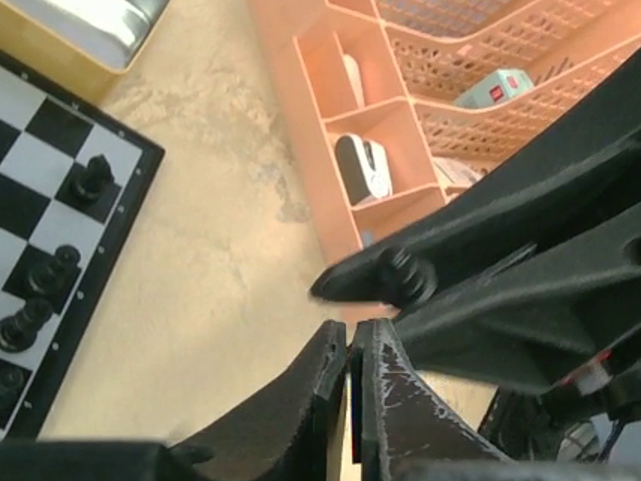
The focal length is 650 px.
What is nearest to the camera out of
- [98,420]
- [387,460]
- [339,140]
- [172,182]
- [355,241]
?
[387,460]

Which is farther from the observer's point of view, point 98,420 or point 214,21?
point 214,21

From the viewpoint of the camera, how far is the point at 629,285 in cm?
17.5

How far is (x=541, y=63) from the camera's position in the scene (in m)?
0.694

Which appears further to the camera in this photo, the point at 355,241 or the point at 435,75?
the point at 435,75

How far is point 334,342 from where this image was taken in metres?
0.124

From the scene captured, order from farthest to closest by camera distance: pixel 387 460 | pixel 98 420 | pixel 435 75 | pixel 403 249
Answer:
pixel 435 75 > pixel 98 420 > pixel 403 249 > pixel 387 460

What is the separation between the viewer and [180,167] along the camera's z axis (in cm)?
47.2

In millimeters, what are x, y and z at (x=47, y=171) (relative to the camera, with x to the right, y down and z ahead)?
(-157, -40, 391)

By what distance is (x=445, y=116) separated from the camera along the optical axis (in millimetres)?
583

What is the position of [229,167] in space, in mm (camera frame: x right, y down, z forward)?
(-68, -56, 502)

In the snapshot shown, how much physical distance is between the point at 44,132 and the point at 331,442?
0.371 metres

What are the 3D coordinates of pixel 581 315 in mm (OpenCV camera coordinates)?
(77, 22, 183)

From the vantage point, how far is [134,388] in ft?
1.268

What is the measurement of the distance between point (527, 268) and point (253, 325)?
12.38 inches

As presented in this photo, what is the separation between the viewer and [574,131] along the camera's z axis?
6.80 inches

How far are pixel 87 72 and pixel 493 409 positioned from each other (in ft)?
1.395

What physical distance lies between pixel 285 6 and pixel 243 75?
71mm

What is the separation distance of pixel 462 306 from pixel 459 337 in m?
0.018

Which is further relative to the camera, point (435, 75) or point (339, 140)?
point (435, 75)

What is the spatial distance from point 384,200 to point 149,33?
21.2cm

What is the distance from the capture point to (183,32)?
0.530 meters

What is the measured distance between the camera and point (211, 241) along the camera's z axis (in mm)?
463
